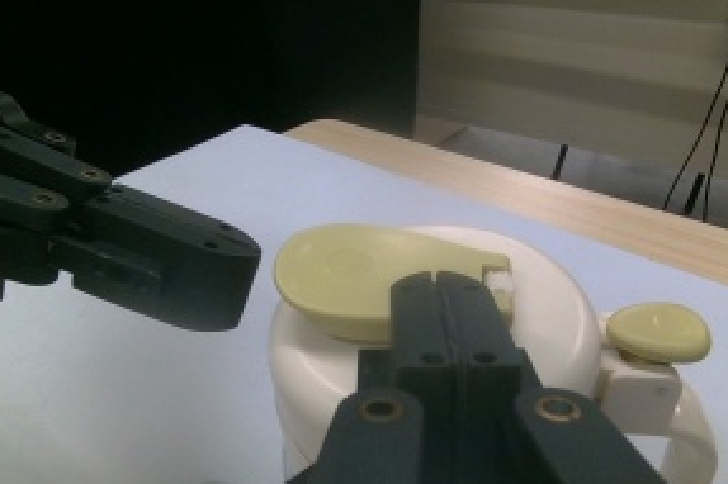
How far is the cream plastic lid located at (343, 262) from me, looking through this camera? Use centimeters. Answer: Depth: 11.2 cm.
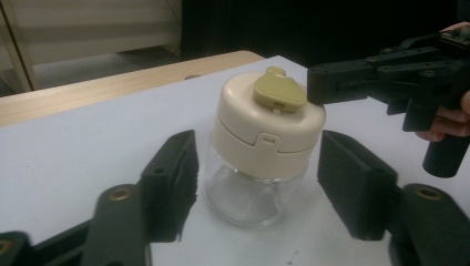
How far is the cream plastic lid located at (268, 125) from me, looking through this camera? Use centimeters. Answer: Depth: 14.8 cm.
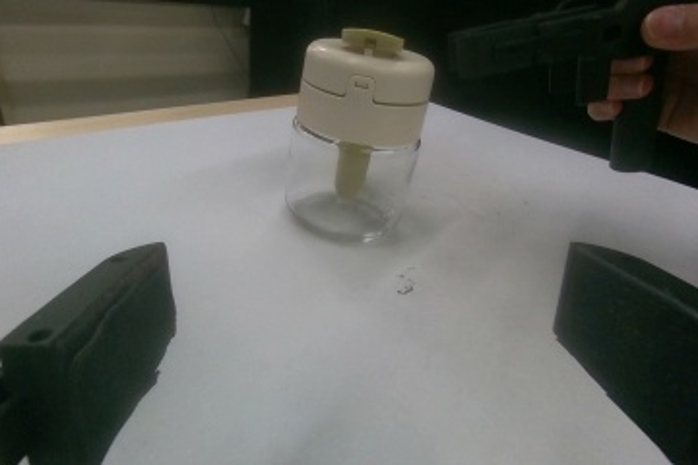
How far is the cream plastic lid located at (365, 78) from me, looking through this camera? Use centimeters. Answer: Depth: 22.4 cm.
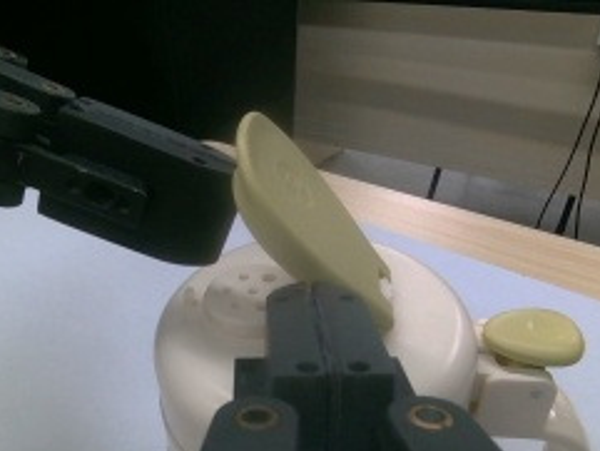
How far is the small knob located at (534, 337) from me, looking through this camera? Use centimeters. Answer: Depth: 12.4 cm.
